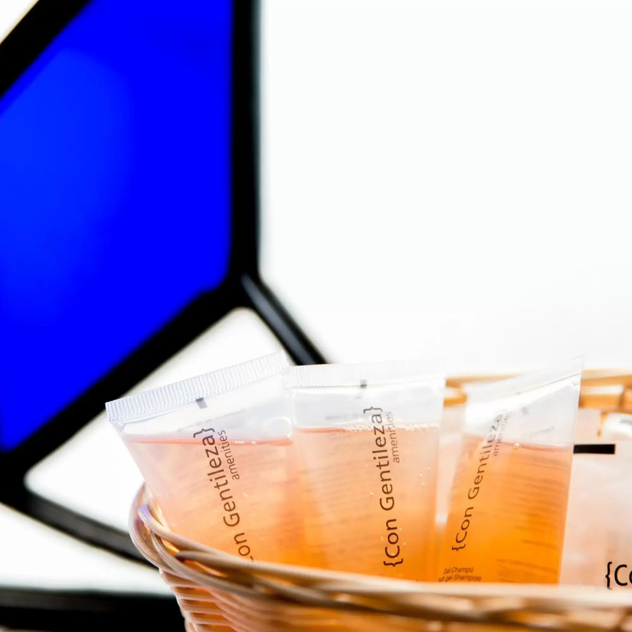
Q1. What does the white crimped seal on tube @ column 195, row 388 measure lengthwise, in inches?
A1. 1.6

